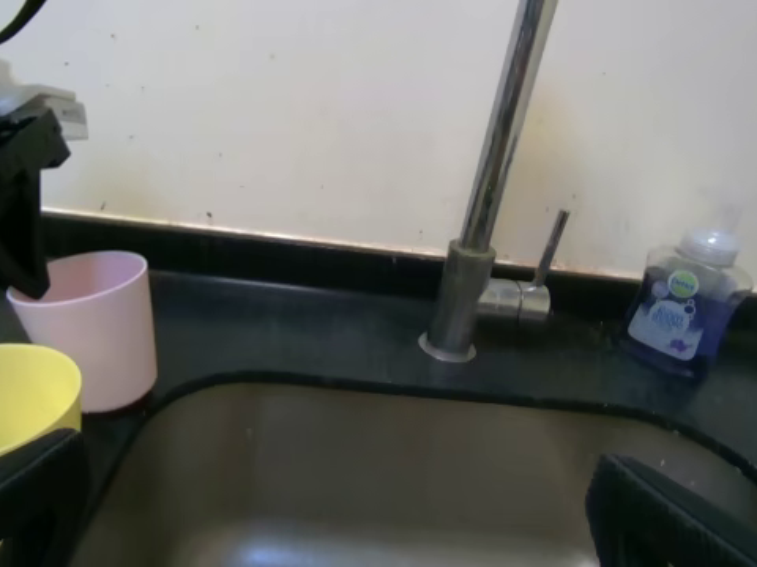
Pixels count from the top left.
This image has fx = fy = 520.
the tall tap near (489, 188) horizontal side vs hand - Right
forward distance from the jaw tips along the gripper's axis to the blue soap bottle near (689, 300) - 26.5 centimetres
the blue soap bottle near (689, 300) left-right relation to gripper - Right
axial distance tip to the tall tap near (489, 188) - 26.2 centimetres
